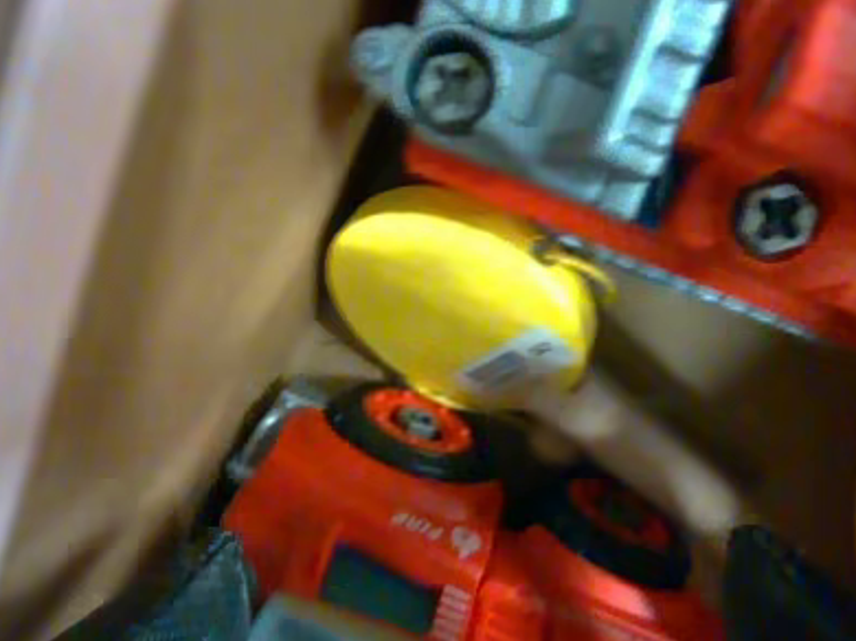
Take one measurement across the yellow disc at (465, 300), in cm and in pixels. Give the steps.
Real size ≈ 4.8 cm
Edge pixels: (360, 207), (564, 387)
Size in pixels = √((564 − 360)² + (387 − 207)²) = 272 px
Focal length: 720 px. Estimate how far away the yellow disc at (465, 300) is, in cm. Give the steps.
Depth = focal length × real size ÷ size in pixels = 720 × 4.8 ÷ 272 = 12.7 cm
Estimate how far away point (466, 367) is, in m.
0.137
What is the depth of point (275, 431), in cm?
12.8
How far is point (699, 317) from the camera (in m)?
0.143
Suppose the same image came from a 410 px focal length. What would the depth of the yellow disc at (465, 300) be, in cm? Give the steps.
Depth = focal length × real size ÷ size in pixels = 410 × 4.8 ÷ 272 = 7.2 cm
